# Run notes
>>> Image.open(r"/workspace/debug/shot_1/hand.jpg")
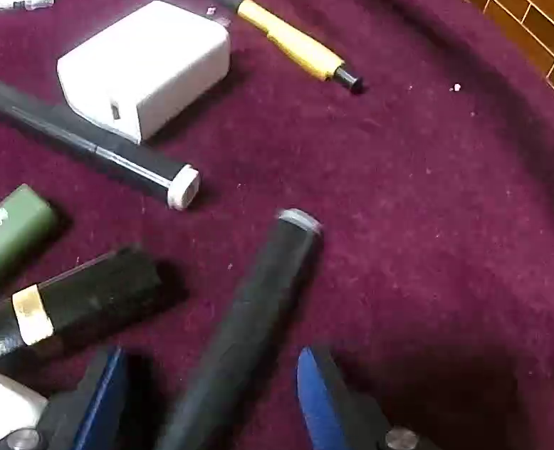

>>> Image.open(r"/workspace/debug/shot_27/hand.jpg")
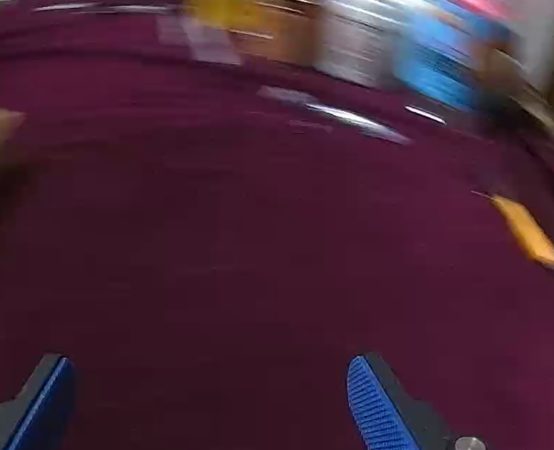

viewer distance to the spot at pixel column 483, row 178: 36 cm
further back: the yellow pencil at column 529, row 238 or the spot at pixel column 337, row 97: the spot at pixel column 337, row 97
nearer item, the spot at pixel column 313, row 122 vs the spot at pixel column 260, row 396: the spot at pixel column 260, row 396
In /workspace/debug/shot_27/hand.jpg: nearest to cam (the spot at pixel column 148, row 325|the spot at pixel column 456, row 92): the spot at pixel column 148, row 325
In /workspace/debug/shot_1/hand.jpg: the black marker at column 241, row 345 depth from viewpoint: 12 cm
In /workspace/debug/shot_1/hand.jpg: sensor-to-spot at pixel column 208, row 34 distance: 16 cm
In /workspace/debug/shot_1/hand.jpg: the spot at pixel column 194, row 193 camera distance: 15 cm
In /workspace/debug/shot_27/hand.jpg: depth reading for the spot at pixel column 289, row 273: 24 cm
